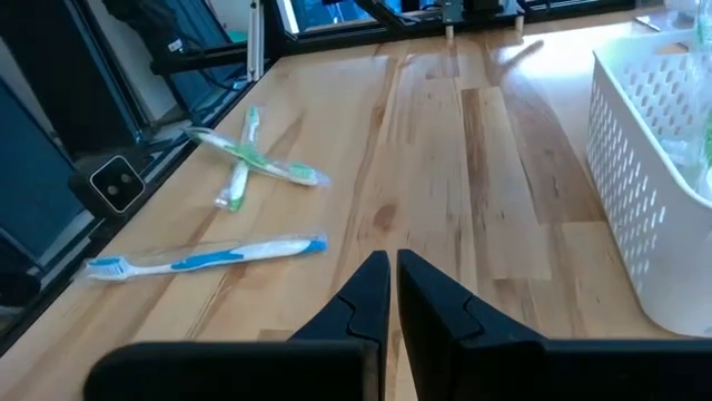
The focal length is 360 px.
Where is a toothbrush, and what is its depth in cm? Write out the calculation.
Location: (109, 267)
Edges: (85, 271), (326, 247)
Span in the image = sqrt((326 - 85)^2 + (271 - 247)^2) = 242 px
Real span ≈ 18.6 cm
Distance = focal length * real span / span in the image = 360 * 18.6 / 242 = 27.7 cm
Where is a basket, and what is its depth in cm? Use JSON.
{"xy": [679, 291], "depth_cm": 15.8}
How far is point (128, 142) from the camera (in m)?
2.392
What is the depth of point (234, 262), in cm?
27.1
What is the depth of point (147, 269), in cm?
27.6
